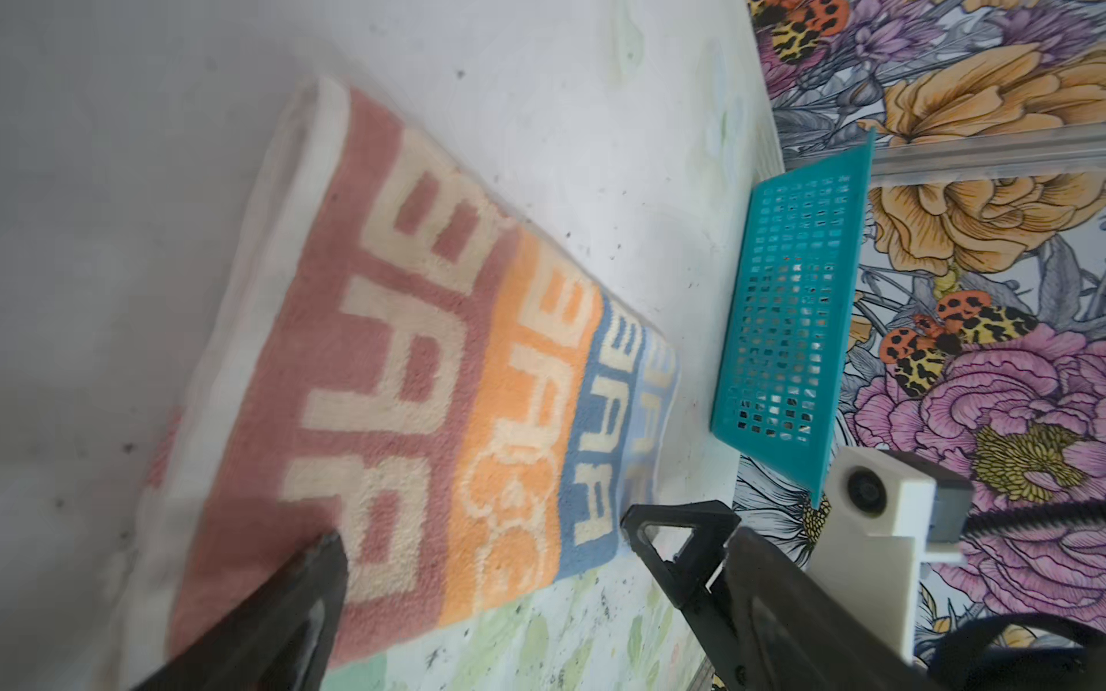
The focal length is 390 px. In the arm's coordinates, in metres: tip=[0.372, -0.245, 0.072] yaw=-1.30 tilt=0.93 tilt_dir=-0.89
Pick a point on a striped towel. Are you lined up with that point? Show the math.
Striped towel: at (419, 358)
Spot straight below the gripper: (431, 496)
Error right in the picture ≈ -0.003 m
Error up in the picture ≈ 0.041 m
Picture right, in the arm's axes = (cos(yaw), sin(yaw)) = (cos(-1.30), sin(-1.30)) = (0.267, -0.964)
Picture up, in the arm's axes = (-sin(yaw), cos(yaw)) = (0.964, 0.267)
Move = error right × picture right + error up × picture up = -0.003 × (0.267, -0.964) + 0.041 × (0.964, 0.267) = (0.039, 0.014) m
Target = tip + move = (0.372, -0.245) + (0.039, 0.014) = (0.411, -0.231) m
Distance to move = √(0.039² + 0.014²) = 0.041 m
Lined up (within 0.02 m)? 0.041 ≥ 0.02, so no
